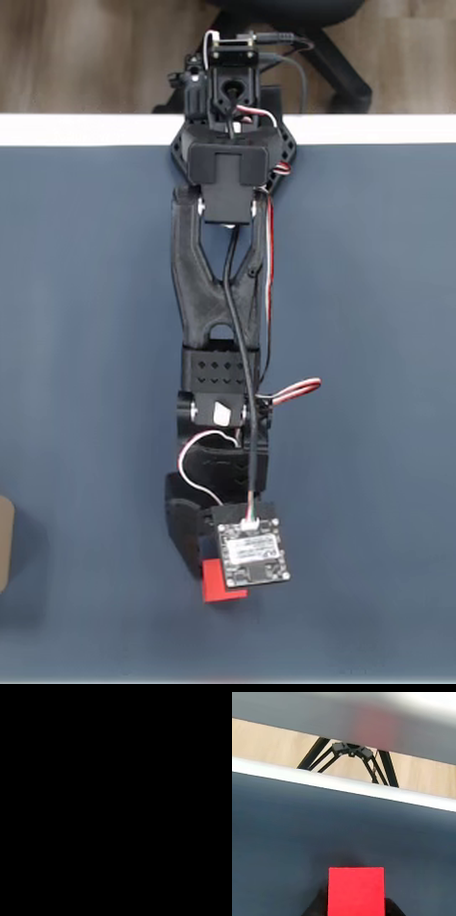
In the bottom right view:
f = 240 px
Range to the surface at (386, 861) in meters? 0.167 meters.
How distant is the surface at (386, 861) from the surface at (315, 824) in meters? 0.059 meters.
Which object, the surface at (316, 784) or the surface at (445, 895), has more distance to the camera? The surface at (316, 784).
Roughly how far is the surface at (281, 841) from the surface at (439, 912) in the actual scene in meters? 0.123 meters.
